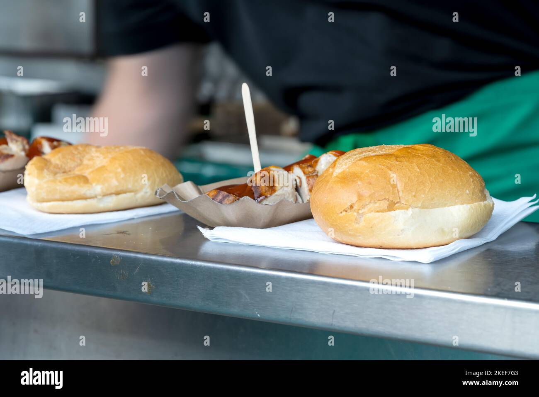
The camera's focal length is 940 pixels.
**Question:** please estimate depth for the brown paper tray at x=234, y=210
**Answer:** ~60.7cm

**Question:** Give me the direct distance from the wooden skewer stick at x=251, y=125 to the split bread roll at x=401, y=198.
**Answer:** ~12.7cm

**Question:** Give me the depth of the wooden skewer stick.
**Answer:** ~64.1cm

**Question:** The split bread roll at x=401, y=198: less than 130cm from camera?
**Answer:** yes

